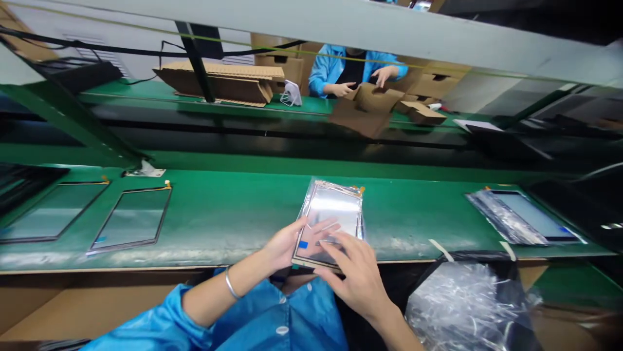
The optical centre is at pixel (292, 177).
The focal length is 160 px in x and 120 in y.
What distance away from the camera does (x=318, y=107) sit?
1153 mm

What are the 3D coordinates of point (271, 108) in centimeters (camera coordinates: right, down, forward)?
(-12.6, -55.9, 95.3)

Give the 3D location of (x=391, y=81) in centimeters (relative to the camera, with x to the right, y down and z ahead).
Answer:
(71.4, -90.4, 110.6)

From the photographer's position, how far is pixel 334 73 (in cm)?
115.2

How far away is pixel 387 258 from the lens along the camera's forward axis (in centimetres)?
40.0

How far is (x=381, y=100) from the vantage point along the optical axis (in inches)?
34.99

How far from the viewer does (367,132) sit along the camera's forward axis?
82.8cm

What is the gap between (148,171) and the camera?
467 millimetres

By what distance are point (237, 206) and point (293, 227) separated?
22.9 centimetres

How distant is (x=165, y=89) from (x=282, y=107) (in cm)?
68.4

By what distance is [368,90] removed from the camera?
3.057 ft

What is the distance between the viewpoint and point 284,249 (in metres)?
0.25

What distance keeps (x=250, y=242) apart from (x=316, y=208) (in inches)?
7.97

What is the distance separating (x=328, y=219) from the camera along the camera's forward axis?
30.6 cm

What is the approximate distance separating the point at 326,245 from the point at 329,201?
0.11m

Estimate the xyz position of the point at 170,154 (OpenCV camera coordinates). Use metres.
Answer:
(-0.489, -0.122, 0.627)
